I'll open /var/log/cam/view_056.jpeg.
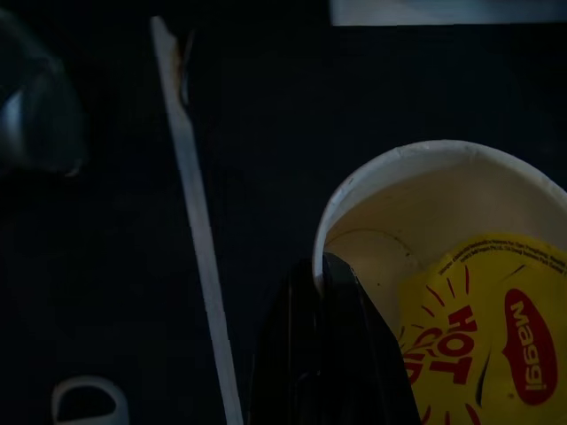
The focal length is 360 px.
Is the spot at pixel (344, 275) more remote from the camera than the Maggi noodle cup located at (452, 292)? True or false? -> false
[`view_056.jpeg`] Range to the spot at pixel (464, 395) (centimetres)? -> Somewhere near 10 cm.
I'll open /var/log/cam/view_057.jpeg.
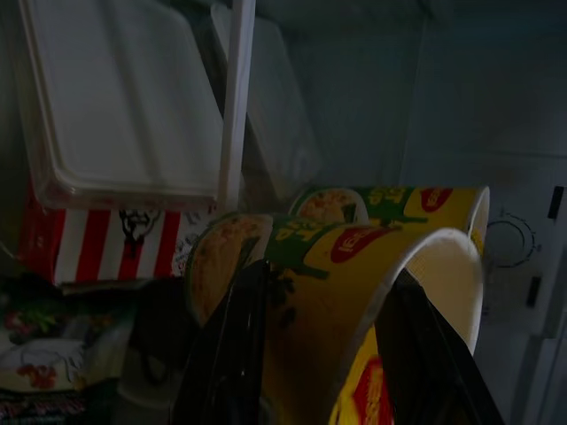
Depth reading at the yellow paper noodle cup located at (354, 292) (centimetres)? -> It's 8 cm away.
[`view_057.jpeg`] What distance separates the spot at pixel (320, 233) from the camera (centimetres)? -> The depth is 11 cm.
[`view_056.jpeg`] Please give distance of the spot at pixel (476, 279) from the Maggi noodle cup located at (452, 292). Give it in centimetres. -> That's roughly 1 cm.
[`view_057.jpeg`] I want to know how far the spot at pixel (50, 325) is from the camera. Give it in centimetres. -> Approximately 32 cm.
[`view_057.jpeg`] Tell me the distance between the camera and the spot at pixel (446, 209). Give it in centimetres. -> Looks like 15 cm.
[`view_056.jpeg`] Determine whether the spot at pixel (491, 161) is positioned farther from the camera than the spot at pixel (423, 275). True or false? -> false
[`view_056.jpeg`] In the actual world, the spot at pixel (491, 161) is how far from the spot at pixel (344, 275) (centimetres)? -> Straight line: 5 cm.
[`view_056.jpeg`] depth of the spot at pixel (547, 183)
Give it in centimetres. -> Roughly 10 cm from the viewpoint.
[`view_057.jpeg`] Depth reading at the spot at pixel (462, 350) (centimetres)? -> The camera is 7 cm from the spot at pixel (462, 350).
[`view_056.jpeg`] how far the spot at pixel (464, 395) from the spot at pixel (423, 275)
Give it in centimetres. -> Somewhere around 4 cm.
